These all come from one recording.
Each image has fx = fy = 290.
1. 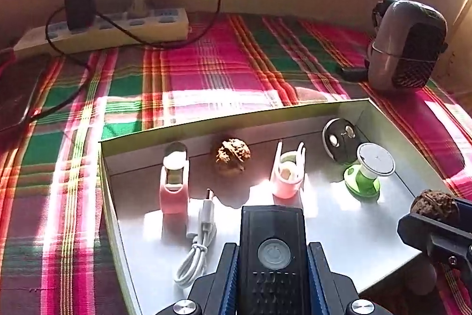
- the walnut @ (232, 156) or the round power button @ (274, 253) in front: the round power button
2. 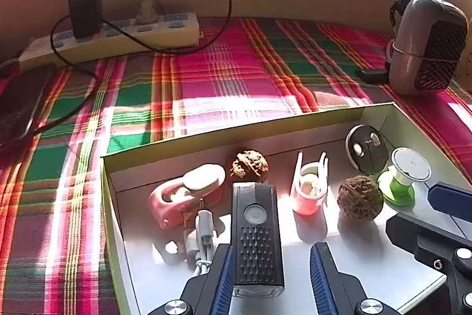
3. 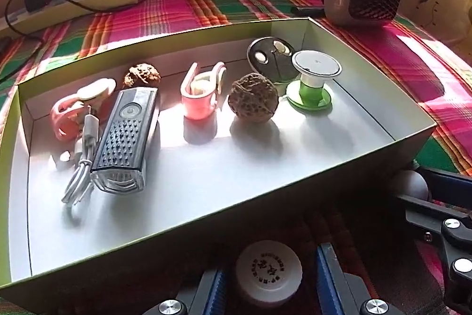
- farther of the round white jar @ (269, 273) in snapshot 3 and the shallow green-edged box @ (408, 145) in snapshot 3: the shallow green-edged box
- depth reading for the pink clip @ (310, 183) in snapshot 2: 19.3 cm
